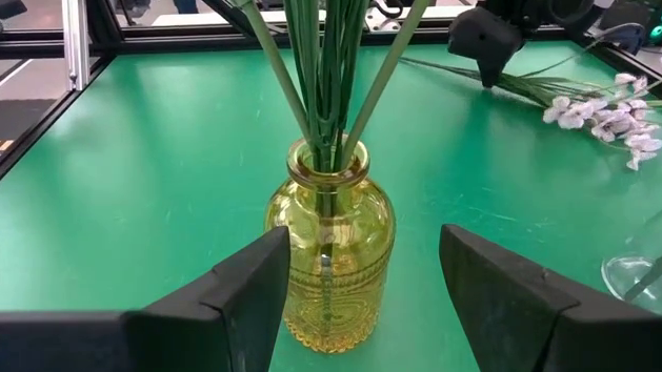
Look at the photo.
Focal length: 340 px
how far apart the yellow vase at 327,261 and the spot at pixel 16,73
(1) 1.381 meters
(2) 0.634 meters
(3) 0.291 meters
2

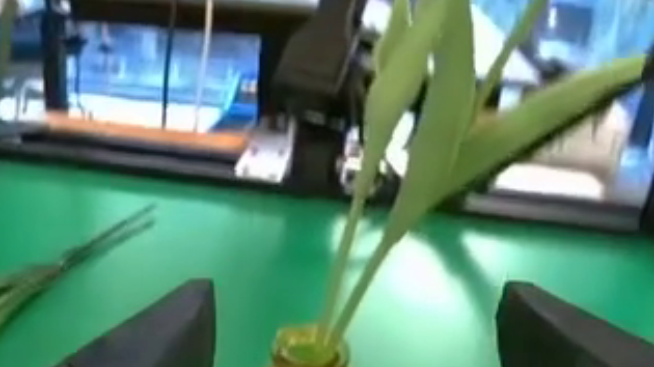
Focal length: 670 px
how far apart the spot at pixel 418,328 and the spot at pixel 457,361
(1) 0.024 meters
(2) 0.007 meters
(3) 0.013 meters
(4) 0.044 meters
4

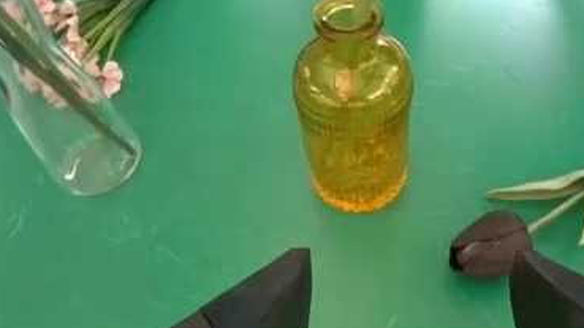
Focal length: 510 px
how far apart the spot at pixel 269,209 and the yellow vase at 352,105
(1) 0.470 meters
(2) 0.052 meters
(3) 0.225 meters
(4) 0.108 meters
4

